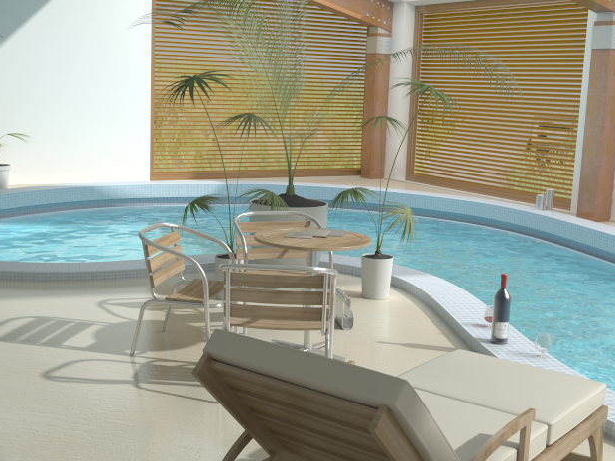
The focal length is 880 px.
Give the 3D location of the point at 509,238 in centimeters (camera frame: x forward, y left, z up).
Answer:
(1146, -261, -10)

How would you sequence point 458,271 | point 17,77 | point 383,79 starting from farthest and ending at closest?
1. point 383,79
2. point 17,77
3. point 458,271

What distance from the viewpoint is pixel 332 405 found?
2426 mm

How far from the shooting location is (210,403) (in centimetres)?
447

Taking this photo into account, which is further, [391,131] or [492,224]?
[391,131]

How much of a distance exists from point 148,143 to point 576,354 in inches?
345

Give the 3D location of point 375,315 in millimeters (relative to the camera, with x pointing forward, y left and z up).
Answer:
(6331, -487, -613)

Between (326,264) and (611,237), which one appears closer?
(326,264)

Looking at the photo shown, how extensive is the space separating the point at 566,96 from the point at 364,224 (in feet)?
11.5

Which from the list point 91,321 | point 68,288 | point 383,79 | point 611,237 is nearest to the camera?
point 91,321

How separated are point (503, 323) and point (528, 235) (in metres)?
6.58

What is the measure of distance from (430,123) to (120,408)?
461 inches

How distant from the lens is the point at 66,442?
3920 mm

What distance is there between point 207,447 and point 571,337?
12.8ft

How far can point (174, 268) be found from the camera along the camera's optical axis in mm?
5471

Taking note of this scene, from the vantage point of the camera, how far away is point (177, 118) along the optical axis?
70.3 feet

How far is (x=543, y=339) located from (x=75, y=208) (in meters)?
8.70

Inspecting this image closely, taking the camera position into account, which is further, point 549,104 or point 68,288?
point 549,104

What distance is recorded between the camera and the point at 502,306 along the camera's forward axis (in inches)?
213

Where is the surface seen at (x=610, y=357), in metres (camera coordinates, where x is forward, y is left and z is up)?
(6.45, -2.20, -0.92)

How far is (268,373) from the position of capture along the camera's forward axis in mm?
2552

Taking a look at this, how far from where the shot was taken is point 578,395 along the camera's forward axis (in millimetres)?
3538

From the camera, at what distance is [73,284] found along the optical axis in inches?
272
